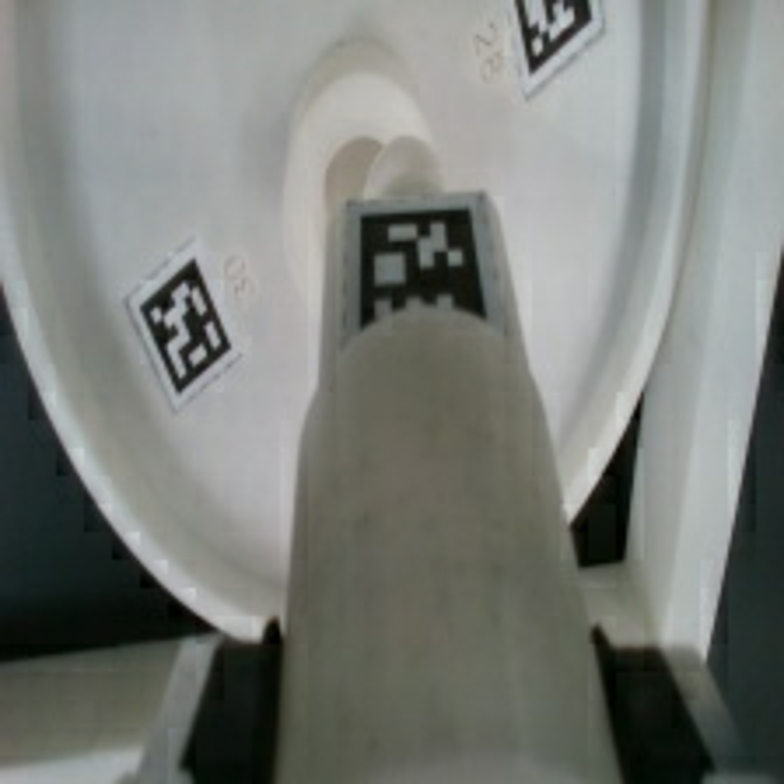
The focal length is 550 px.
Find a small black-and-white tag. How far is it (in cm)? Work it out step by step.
Position in the image: (180, 323)
Endpoints: (146, 341), (220, 311)
Size in pixels = √((220 - 146)² + (341 - 311)²) = 80 px
Real size ≈ 2.4 cm
Depth = focal length × real size / size in pixels = 550 × 2.4 / 80 = 16.5 cm
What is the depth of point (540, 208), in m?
0.177
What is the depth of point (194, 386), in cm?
18.0
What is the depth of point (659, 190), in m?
0.173
